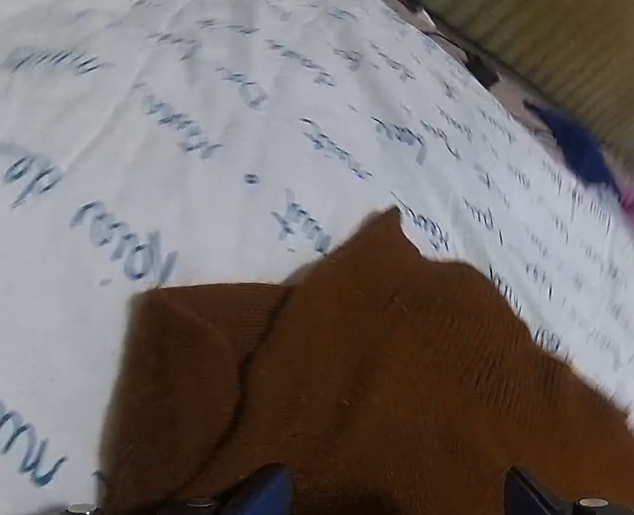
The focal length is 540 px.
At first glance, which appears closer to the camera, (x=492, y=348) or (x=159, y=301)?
(x=159, y=301)

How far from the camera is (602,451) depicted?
25.5 centimetres

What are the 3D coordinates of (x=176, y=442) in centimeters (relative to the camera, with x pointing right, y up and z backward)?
(-3.6, -4.5, -12.7)

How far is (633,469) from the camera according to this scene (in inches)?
10.47

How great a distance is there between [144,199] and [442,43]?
2.999 feet

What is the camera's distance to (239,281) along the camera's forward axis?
17.8cm

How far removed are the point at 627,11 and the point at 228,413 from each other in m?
1.581

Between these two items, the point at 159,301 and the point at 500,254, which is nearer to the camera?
the point at 159,301

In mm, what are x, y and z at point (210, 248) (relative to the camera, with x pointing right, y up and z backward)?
(-35, 4, -178)

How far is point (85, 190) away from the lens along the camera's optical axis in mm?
154

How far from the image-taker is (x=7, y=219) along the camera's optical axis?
13.1 centimetres

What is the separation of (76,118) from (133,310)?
2.89 inches

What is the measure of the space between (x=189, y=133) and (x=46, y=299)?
0.097 m

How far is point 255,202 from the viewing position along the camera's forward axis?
0.673ft

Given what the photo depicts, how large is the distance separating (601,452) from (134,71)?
0.301 m

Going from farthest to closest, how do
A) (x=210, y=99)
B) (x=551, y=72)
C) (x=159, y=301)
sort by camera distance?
(x=551, y=72), (x=210, y=99), (x=159, y=301)

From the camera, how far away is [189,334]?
0.147 meters

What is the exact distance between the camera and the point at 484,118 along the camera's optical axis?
489 millimetres

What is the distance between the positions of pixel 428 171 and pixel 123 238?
215 millimetres

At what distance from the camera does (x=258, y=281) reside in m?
0.184

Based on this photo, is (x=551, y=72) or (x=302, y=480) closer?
(x=302, y=480)

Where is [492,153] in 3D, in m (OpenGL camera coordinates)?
(0.148, 0.094, -0.445)

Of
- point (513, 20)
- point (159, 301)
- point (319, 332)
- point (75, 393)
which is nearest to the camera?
point (75, 393)
